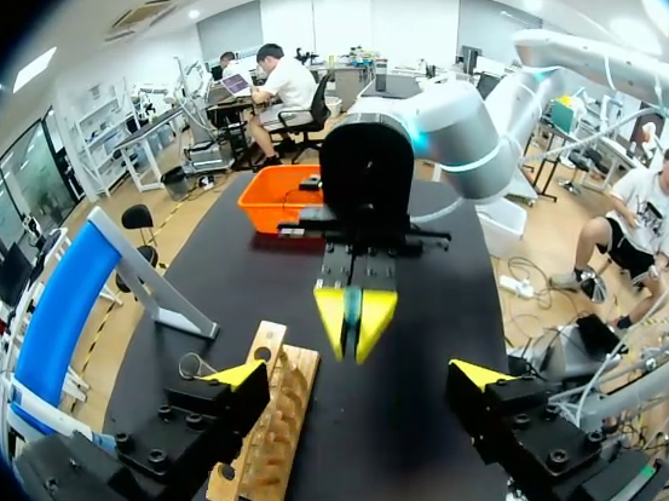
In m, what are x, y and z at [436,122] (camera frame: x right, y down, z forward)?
(0.110, -0.146, 0.247)

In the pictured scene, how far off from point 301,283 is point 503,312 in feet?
4.00

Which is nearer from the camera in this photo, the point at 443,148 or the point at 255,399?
the point at 255,399

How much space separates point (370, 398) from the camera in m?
0.30

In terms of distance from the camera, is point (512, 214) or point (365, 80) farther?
point (365, 80)

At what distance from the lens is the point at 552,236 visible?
1529 millimetres

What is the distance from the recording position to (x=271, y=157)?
2.23 m

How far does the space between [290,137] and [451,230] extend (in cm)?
265.4

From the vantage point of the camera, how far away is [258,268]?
0.48 metres

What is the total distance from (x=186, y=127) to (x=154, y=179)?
220.1 centimetres

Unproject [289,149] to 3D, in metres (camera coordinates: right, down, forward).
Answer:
(-0.478, -1.058, 2.520)

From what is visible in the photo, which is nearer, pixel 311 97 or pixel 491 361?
pixel 491 361

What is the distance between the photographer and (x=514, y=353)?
34.47 inches

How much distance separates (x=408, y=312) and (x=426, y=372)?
103 mm

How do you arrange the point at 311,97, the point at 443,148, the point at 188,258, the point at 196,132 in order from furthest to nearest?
the point at 196,132 > the point at 311,97 > the point at 188,258 > the point at 443,148

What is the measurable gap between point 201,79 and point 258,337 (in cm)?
326.3

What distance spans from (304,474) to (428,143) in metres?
0.45

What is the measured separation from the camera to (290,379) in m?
0.32

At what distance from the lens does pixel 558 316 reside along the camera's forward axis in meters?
1.06

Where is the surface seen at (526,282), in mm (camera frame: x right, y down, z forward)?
(1145, 172, 1216)

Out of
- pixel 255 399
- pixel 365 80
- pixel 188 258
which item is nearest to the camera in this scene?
pixel 255 399

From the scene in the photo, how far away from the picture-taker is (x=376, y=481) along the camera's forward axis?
0.730 ft

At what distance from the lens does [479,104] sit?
0.734 ft
